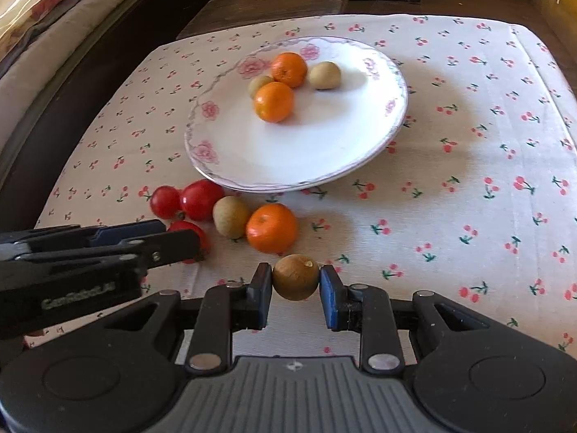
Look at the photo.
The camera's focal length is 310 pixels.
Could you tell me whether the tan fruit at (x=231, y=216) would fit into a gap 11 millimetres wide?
No.
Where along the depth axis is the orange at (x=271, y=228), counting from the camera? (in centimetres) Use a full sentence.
The distance from the camera to the orange at (x=271, y=228) is 19 centimetres.
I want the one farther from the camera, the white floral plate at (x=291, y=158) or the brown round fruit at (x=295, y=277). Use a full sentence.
Between the brown round fruit at (x=295, y=277) and the white floral plate at (x=291, y=158), the one that lies farther from the camera is the white floral plate.
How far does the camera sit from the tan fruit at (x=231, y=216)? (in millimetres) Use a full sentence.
The camera sees the tan fruit at (x=231, y=216) at a depth of 203 millimetres.
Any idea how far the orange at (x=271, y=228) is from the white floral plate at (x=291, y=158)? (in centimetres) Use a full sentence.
A string stretched from the orange at (x=271, y=228) to the white floral plate at (x=291, y=158) would measure 7 centimetres.
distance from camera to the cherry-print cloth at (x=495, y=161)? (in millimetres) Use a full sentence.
The range from the camera to the cherry-print cloth at (x=495, y=161) is 194 millimetres.
